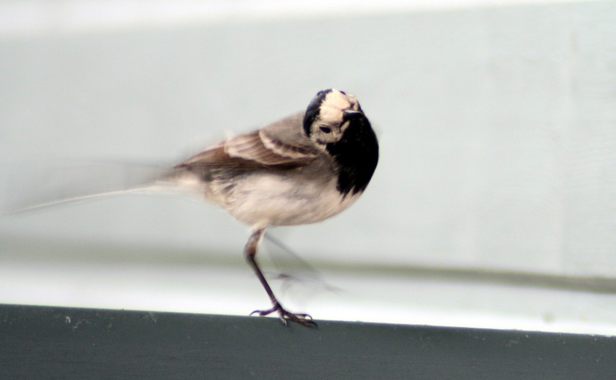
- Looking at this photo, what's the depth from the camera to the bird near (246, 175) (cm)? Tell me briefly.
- The depth at the bird near (246, 175) is 42.9cm.
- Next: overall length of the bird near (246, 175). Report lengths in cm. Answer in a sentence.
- The actual length of the bird near (246, 175) is close to 16.2cm.
